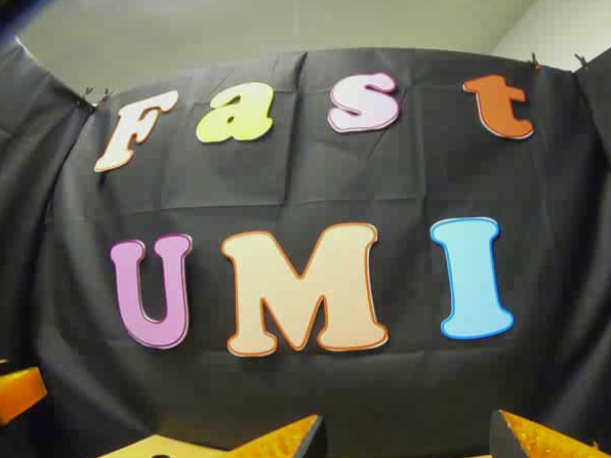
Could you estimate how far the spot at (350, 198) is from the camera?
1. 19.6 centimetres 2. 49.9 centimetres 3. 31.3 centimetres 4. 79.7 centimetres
4
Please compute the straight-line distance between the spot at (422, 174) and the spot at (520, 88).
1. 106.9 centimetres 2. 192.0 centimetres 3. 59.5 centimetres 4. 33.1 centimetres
3
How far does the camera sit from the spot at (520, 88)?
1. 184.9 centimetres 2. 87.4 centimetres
2
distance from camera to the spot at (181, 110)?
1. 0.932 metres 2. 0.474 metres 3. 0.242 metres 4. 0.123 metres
1
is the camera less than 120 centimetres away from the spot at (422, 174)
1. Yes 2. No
1
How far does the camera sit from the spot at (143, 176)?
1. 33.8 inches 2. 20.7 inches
1
